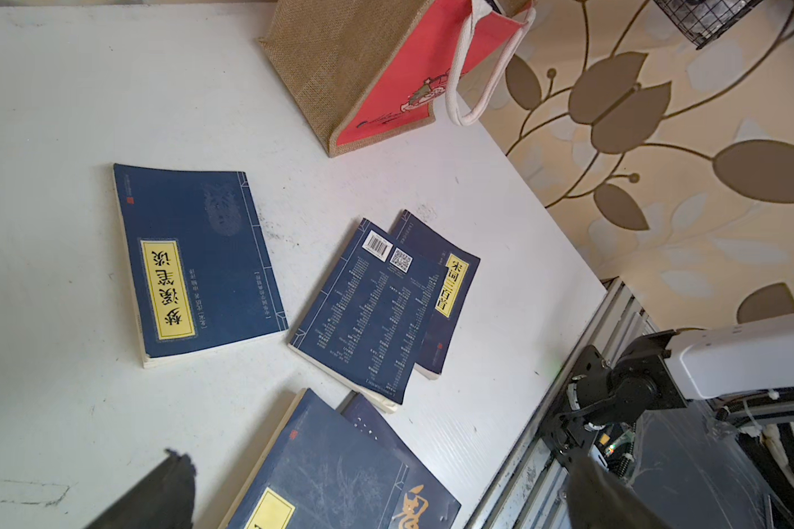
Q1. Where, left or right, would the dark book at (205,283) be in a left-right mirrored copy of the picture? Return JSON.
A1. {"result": "right"}

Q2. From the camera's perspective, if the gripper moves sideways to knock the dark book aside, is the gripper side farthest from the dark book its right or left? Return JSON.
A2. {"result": "right"}

